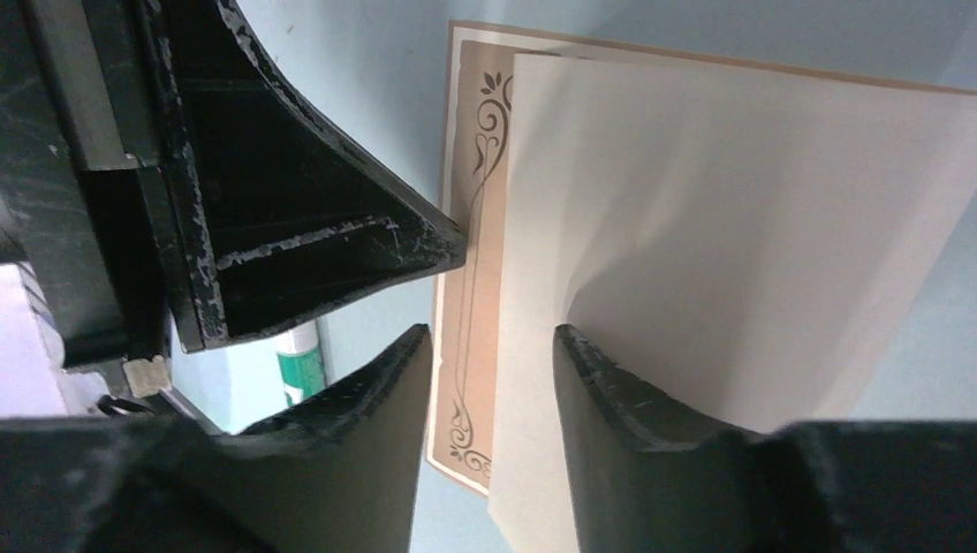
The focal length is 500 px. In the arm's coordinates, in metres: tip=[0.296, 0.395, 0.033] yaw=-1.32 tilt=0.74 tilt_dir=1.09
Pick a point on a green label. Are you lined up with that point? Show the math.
Green label: pixel (303, 379)
Going straight down, the gripper lands at: (530, 306)
Gap right in the image ≈ -0.114 m
Gap up in the image ≈ -0.065 m
Image right, in the arm's axes = (cos(yaw), sin(yaw)) = (cos(-1.32), sin(-1.32)) = (0.248, -0.969)
Image up, in the arm's axes = (-sin(yaw), cos(yaw)) = (0.969, 0.248)
Move = gap right × image right + gap up × image up = -0.114 × (0.248, -0.969) + (-0.065) × (0.969, 0.248) = (-0.091, 0.094) m
Goal = tip + move = (0.296, 0.395) + (-0.091, 0.094) = (0.205, 0.489) m
Length of the move = √((-0.091)² + 0.094²) = 0.131 m
Lined up (within 0.02 m)? 0.131 ≥ 0.02, so no
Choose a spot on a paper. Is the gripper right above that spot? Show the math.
Paper: pixel (737, 202)
Going straight down, the gripper lands at: (530, 306)
Gap right in the image ≈ 0.057 m
Gap up in the image ≈ 0.044 m
Image right, in the arm's axes = (cos(yaw), sin(yaw)) = (cos(-1.32), sin(-1.32)) = (0.248, -0.969)
Image up, in the arm's axes = (-sin(yaw), cos(yaw)) = (0.969, 0.248)
Move = gap right × image right + gap up × image up = 0.057 × (0.248, -0.969) + 0.044 × (0.969, 0.248) = (0.057, -0.044) m
Goal = tip + move = (0.296, 0.395) + (0.057, -0.044) = (0.353, 0.351) m
Length of the move = √(0.057² + (-0.044)²) = 0.072 m
Lined up (within 0.02 m)? 0.072 ≥ 0.02, so no
